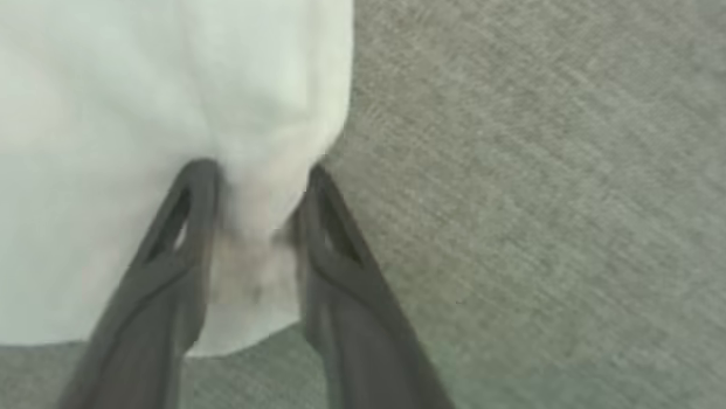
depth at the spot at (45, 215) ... 9.0 centimetres.
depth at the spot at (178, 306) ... 7.1 centimetres.
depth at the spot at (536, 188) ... 10.4 centimetres.
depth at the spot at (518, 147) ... 10.2 centimetres.
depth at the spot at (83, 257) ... 9.4 centimetres.
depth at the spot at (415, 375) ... 6.7 centimetres.
